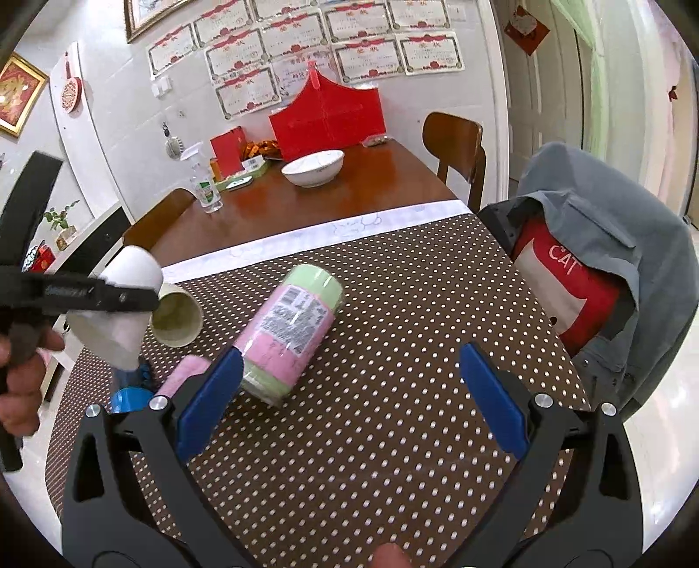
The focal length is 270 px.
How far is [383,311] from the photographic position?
293mm

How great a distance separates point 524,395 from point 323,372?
209 millimetres

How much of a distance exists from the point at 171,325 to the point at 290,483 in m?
0.27

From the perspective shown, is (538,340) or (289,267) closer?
(538,340)

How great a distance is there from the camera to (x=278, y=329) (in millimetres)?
221

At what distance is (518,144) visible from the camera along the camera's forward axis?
1.78 meters

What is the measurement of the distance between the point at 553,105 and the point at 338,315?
2.13 meters

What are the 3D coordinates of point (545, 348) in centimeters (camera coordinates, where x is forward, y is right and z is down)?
(20.0, 18.5, 7.5)

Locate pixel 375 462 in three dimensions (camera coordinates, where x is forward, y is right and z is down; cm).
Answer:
(17.2, 1.9, 15.1)

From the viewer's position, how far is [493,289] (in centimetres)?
27.6

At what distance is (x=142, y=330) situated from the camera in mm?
149

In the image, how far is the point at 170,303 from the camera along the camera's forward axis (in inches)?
12.13

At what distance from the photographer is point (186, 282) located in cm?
44.9

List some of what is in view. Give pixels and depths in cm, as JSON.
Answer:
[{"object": "brown dotted mat", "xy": [393, 350], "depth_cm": 25.2}, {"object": "pink-and-green wrapped cylinder", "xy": [291, 337], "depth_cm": 22.2}]

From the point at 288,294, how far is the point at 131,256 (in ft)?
0.50

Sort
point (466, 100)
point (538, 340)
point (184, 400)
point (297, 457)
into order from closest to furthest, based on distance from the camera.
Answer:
1. point (184, 400)
2. point (297, 457)
3. point (538, 340)
4. point (466, 100)

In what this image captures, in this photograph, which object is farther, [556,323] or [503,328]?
[556,323]

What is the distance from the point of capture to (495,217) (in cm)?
49.1
